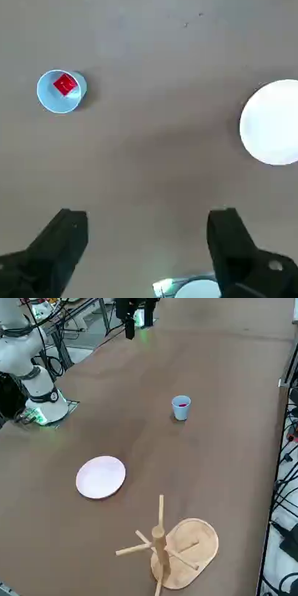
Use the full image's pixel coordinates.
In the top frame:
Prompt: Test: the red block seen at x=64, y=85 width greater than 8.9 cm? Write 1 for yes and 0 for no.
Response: 0

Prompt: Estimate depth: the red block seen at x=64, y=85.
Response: 51.6 cm

